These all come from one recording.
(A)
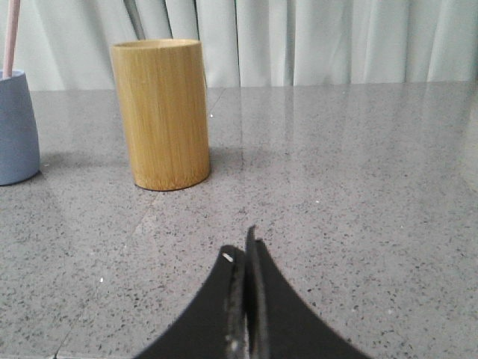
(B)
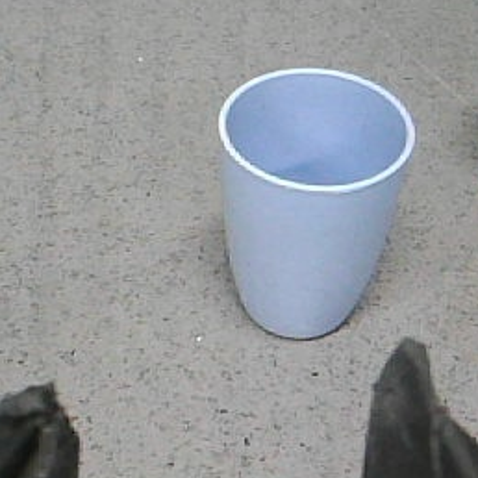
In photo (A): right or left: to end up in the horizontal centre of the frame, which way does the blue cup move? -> Right.
